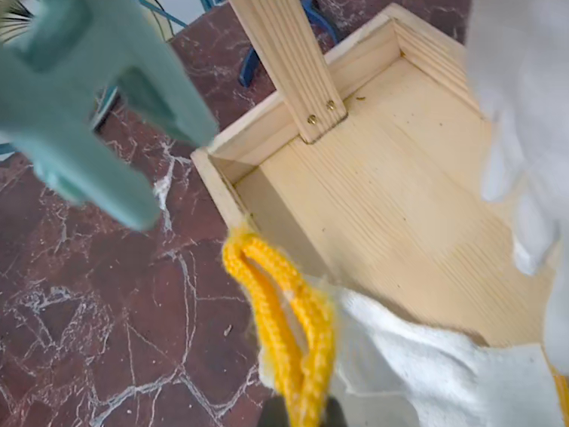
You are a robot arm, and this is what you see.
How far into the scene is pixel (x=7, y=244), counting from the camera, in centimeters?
58 cm
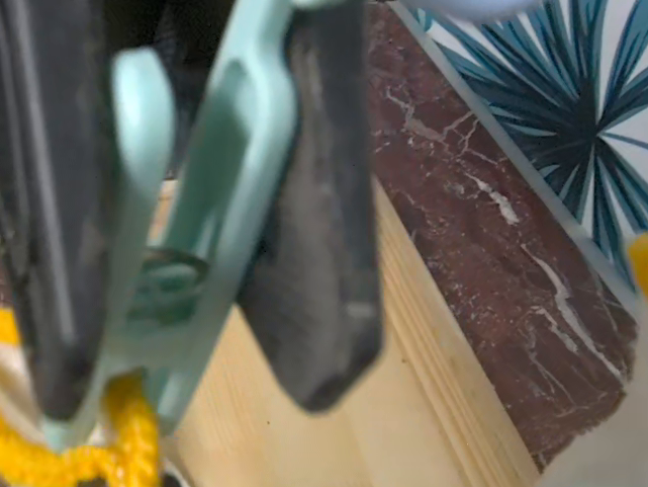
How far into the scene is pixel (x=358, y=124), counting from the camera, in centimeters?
7 cm
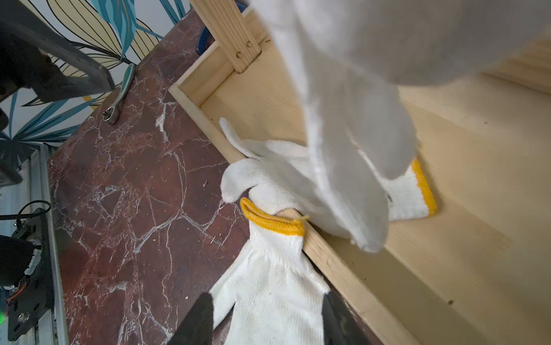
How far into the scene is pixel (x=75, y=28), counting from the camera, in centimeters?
51 cm
